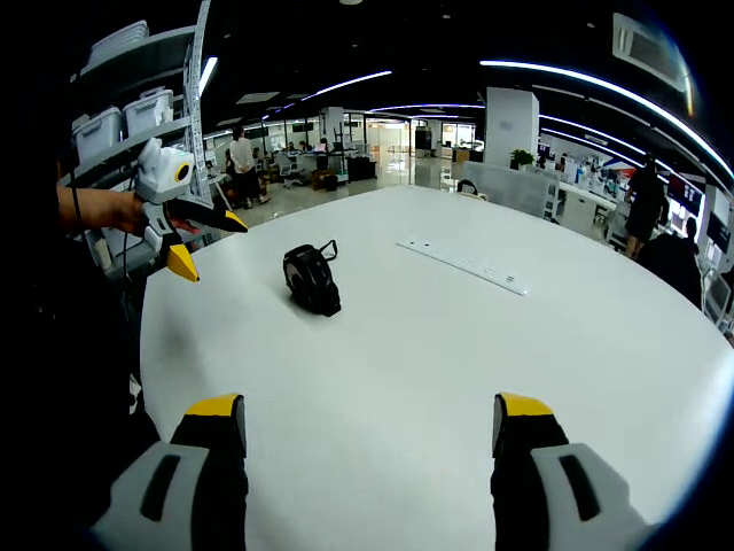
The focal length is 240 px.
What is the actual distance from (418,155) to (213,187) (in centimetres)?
458.0

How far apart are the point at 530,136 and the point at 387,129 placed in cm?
347.5

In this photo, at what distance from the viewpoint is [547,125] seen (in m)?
3.788

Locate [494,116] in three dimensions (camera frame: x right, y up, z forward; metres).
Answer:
(2.664, 3.598, 3.831)

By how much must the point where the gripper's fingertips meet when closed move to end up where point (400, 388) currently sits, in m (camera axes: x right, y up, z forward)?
(0.027, -0.052, 0.118)

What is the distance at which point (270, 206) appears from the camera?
11.883 feet

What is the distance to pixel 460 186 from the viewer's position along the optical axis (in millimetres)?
1003

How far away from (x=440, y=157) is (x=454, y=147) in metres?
0.454

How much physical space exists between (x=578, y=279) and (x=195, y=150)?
4.784 ft

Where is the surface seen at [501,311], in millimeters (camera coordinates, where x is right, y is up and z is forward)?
(203, -45, 338)

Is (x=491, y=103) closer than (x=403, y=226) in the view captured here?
No

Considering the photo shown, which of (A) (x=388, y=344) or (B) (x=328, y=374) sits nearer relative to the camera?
(B) (x=328, y=374)

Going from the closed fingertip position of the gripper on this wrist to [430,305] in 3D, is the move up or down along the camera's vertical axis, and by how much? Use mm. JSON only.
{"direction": "up", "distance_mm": 27}

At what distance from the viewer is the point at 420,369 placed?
0.867ft

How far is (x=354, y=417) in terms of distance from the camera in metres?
0.215

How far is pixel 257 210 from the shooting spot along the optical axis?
3.468 meters

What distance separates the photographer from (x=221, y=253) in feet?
1.821

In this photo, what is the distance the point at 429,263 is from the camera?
0.468 m

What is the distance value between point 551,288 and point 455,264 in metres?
0.206

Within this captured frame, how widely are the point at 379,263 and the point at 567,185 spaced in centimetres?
339.1

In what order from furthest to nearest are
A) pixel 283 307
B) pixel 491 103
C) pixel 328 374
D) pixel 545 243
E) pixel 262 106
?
pixel 262 106, pixel 491 103, pixel 545 243, pixel 283 307, pixel 328 374

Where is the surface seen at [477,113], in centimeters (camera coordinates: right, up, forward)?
(257.6, 412.8, 441.9)

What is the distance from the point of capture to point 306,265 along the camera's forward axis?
324 mm

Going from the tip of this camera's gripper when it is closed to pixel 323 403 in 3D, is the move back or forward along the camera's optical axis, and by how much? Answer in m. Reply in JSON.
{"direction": "forward", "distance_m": 0.103}

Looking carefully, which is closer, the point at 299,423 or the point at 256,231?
the point at 299,423

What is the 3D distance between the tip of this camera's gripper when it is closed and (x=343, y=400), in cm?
12.8

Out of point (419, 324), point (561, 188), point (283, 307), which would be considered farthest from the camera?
point (561, 188)
